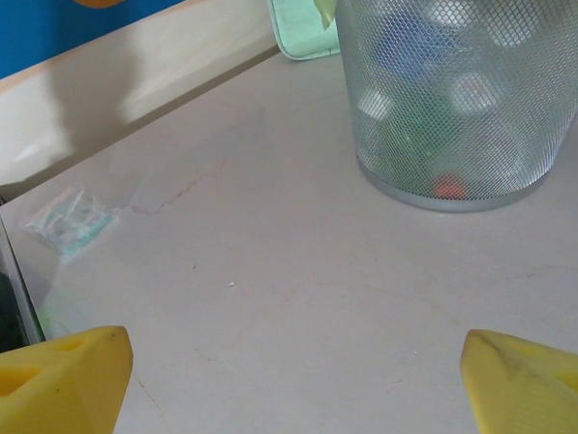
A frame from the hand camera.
What's the camera depth reading for the point at x=318, y=143?
492 millimeters
Tell me whether the point at x=375, y=223 is closer to the camera than the point at x=318, y=29.
yes
Quick check: how far is the point at x=375, y=223 from the point at x=92, y=133?
500 millimeters
The point at x=154, y=101 closer than the point at x=73, y=325?
no
